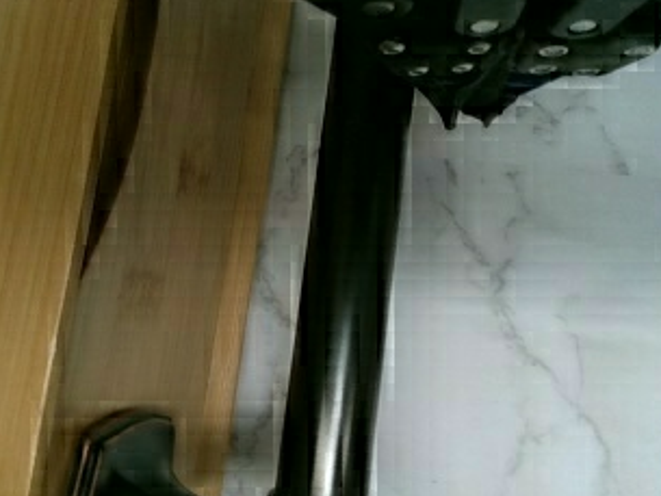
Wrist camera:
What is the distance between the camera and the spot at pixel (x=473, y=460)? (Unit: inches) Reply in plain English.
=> The spot at pixel (x=473, y=460) is at a depth of 8.4 inches.
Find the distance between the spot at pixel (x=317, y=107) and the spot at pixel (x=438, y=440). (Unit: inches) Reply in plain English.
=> The distance separating the spot at pixel (x=317, y=107) and the spot at pixel (x=438, y=440) is roughly 4.8 inches.
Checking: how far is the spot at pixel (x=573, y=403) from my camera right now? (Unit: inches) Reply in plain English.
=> From the viewpoint of this photo, the spot at pixel (x=573, y=403) is 8.3 inches away.
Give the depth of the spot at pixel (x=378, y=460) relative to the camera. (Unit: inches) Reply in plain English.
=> The distance from the camera to the spot at pixel (x=378, y=460) is 8.6 inches.
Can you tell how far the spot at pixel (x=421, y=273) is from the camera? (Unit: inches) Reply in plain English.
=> In this image, the depth of the spot at pixel (x=421, y=273) is roughly 8.8 inches.
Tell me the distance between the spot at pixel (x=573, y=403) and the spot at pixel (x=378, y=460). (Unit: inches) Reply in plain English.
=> The Euclidean distance from the spot at pixel (x=573, y=403) to the spot at pixel (x=378, y=460) measures 2.5 inches.
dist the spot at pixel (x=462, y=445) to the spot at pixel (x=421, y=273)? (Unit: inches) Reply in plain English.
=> From the spot at pixel (x=462, y=445) to the spot at pixel (x=421, y=273) it is 2.2 inches.
